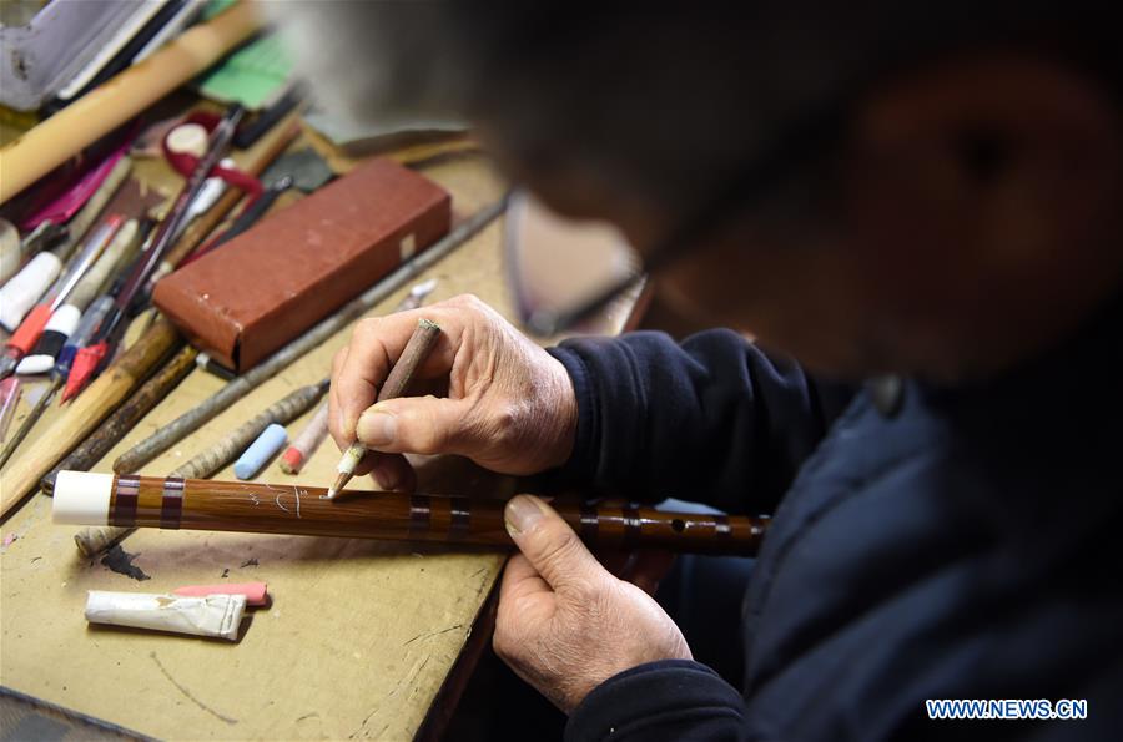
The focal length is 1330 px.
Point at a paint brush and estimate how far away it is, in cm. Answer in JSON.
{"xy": [154, 252], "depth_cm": 80.2}
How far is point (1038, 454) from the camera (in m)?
0.482
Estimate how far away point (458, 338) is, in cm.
69.0
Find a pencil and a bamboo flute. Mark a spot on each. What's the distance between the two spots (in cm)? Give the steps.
Pencil: at (391, 392), depth ≈ 66.9 cm
Bamboo flute: at (372, 516), depth ≈ 65.8 cm
Difference across the image ≈ 6.2 cm
Depth difference = 66.9 − 65.8 = 1.1 cm
Total distance = √(difference across the image² + depth difference²) = √(6.2² + 1.1²) = 6.3 cm
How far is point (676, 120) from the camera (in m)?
0.400
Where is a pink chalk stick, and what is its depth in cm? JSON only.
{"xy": [227, 589], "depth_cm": 64.4}
